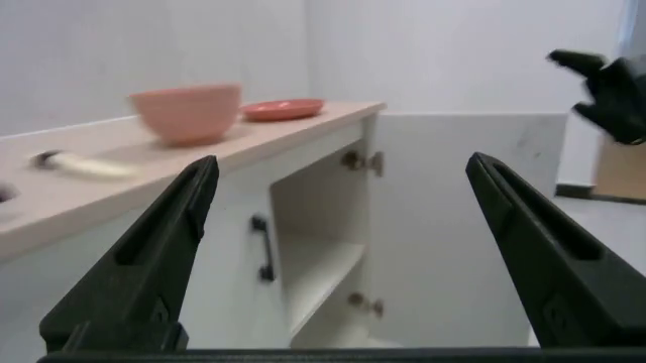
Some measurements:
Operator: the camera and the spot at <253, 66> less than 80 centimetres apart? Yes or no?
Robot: No.
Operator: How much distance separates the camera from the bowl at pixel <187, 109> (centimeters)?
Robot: 42.9
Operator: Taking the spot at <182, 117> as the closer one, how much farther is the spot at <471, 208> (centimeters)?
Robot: 32.1
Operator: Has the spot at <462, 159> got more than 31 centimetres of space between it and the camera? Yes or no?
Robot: Yes.
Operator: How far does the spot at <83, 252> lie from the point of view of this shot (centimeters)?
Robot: 29.2
